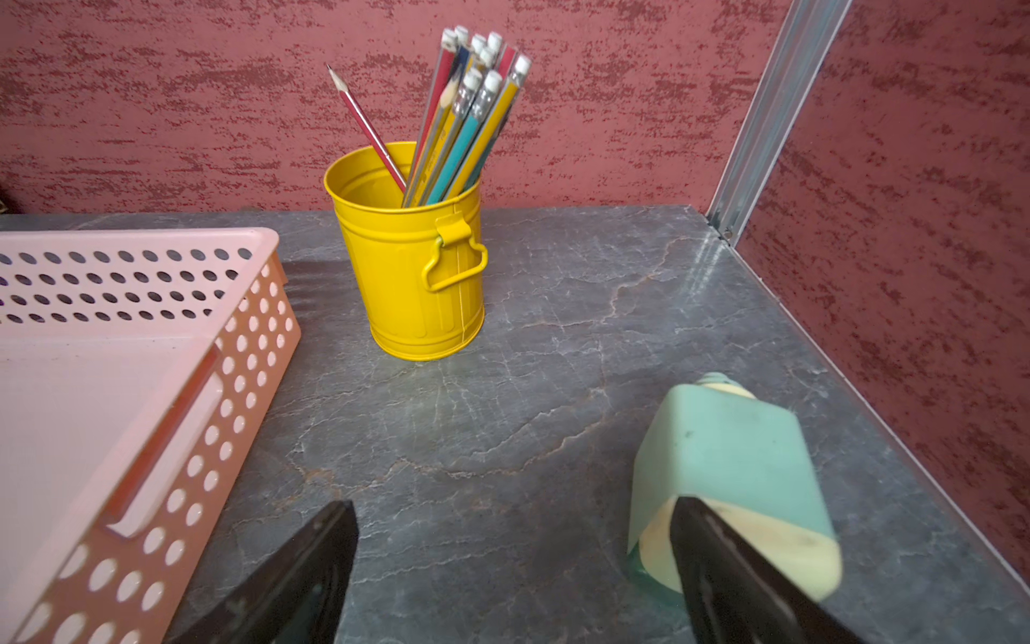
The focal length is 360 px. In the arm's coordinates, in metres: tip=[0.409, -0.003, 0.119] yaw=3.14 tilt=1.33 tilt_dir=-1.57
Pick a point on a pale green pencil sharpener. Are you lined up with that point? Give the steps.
Pale green pencil sharpener: at (724, 450)
Going straight down, the gripper lands at: (510, 624)
Error right in the picture ≈ 0.081 m
Error up in the picture ≈ 0.034 m
Picture right, in the arm's axes = (cos(yaw), sin(yaw)) = (cos(3.14), sin(3.14)) = (-1.000, 0.002)
Picture up, in the arm's axes = (-sin(yaw), cos(yaw)) = (-0.002, -1.000)
Move = error right × picture right + error up × picture up = 0.081 × (-1.000, 0.002) + 0.034 × (-0.002, -1.000) = (-0.081, -0.034) m
New position = tip + move = (0.409, -0.003) + (-0.081, -0.034) = (0.328, -0.037) m
Length of the move = √((-0.081)² + (-0.034)²) = 0.088 m
Lined up (within 0.02 m)? 0.088 ≥ 0.02, so no
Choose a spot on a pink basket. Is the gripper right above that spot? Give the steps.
Pink basket: at (152, 331)
Going straight down, the gripper lands at: (510, 624)
Error right in the picture ≈ -0.270 m
Error up in the picture ≈ 0.157 m
Picture right, in the arm's axes = (cos(yaw), sin(yaw)) = (cos(3.14), sin(3.14)) = (-1.000, 0.002)
Picture up, in the arm's axes = (-sin(yaw), cos(yaw)) = (-0.002, -1.000)
Move = error right × picture right + error up × picture up = -0.270 × (-1.000, 0.002) + 0.157 × (-0.002, -1.000) = (0.270, -0.158) m
New position = tip + move = (0.409, -0.003) + (0.270, -0.158) = (0.679, -0.161) m
Length of the move = √(0.270² + (-0.158)²) = 0.313 m
Lined up (within 0.02 m)? 0.313 ≥ 0.02, so no
